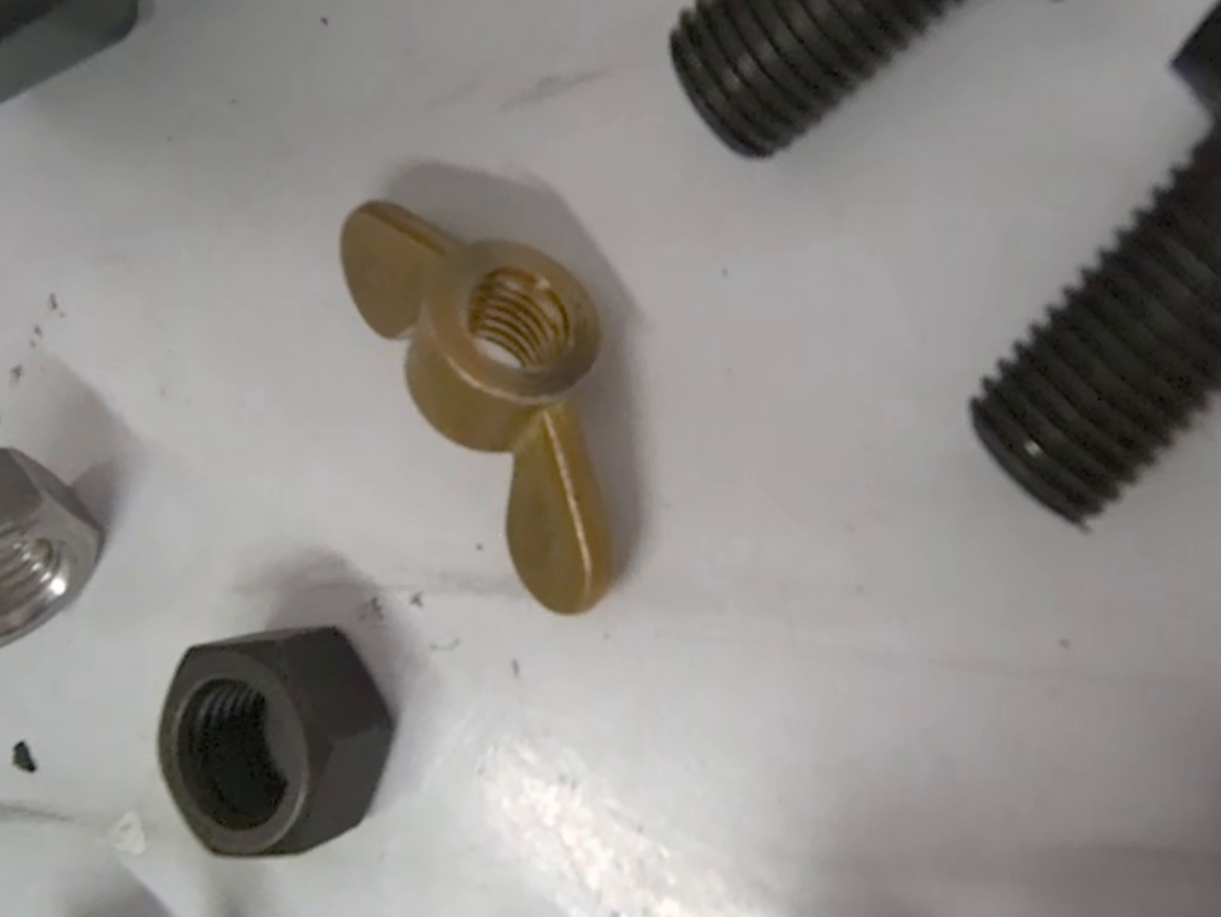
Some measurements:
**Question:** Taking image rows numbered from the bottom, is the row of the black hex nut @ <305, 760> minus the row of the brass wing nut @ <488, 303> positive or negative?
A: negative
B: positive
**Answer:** A: negative

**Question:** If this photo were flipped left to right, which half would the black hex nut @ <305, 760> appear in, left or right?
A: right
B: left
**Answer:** A: right

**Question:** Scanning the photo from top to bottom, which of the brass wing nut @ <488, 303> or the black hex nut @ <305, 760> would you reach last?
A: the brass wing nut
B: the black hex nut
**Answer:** B: the black hex nut

